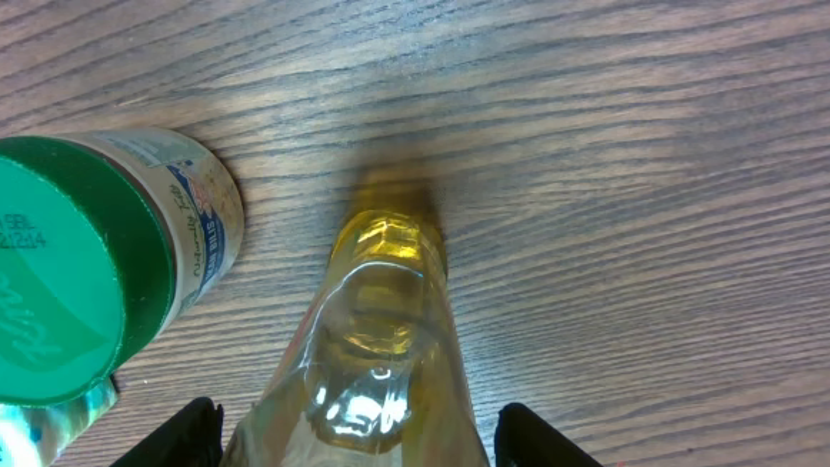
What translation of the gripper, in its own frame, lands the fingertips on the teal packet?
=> 13.0cm left, 5.8cm down, 5.1cm forward.
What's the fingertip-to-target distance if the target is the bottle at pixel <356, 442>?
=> Approx. 2.3cm.
